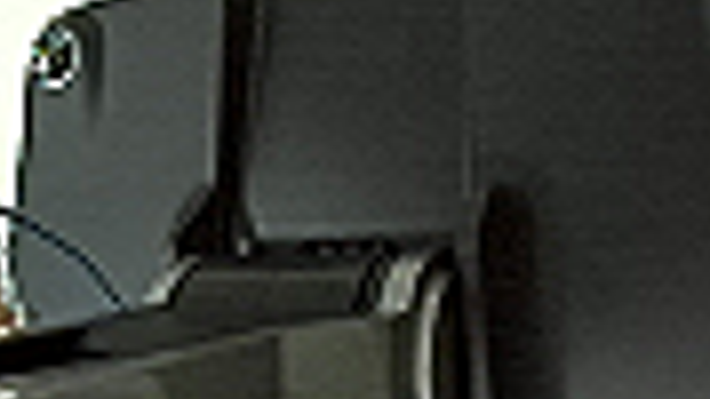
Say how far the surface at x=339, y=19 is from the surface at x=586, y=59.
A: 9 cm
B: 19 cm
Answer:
B
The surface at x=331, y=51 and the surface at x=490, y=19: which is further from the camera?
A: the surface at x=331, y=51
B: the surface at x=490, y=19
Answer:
A
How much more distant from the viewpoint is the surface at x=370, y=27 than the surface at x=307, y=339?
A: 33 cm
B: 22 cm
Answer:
B
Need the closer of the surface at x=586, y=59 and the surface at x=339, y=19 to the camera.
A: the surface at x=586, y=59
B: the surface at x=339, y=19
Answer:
A
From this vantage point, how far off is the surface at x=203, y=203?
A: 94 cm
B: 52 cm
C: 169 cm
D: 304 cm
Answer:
B
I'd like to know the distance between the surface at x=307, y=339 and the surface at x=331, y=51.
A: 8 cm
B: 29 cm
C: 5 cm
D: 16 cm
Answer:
B
